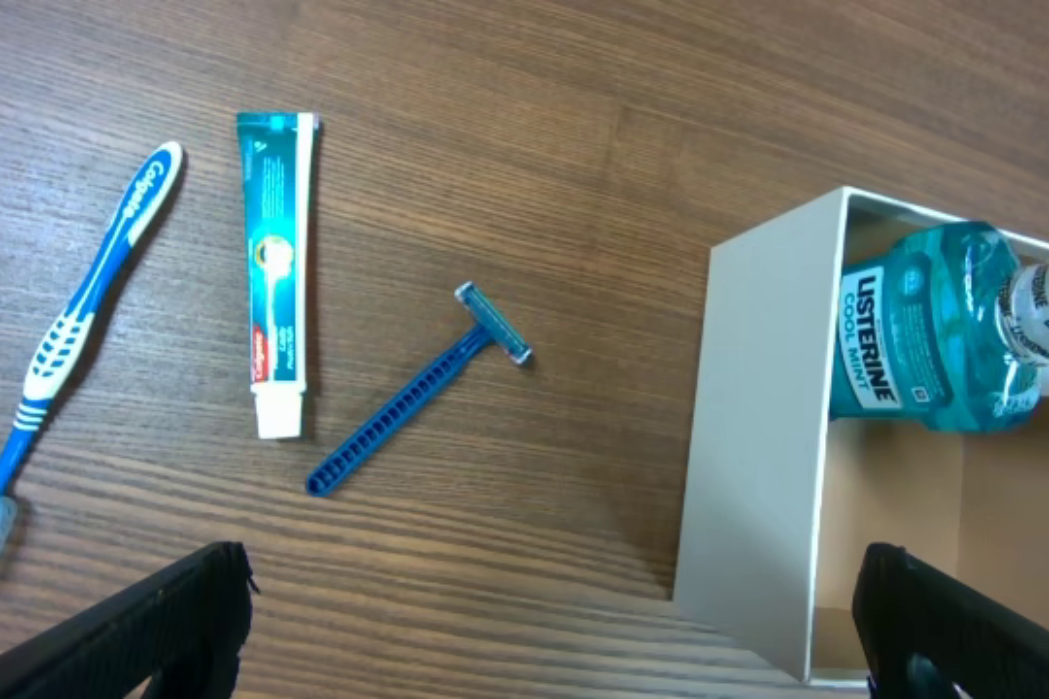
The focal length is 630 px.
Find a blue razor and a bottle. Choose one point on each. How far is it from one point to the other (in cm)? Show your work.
Blue razor: at (492, 331), depth ≈ 28.8 cm
Bottle: at (958, 319), depth ≈ 21.6 cm
Offset across the image ≈ 16.8 cm
Depth offset = 28.8 − 21.6 = 7.2 cm
Total distance = √(offset across the image² + depth offset²) = √(16.8² + 7.2²) = 18.3 cm
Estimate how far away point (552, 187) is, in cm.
31.7
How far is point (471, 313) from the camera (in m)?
0.299
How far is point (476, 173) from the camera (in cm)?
30.7
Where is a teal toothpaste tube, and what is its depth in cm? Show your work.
Pixel: (272, 133)
Opposite edges: (277, 113), (277, 437)
Apparent span = 437 − 113 = 324 px
Physical span ≈ 14.2 cm
Distance from the camera = focal length × physical span ÷ apparent span = 630 × 14.2 ÷ 324 = 27.6 cm
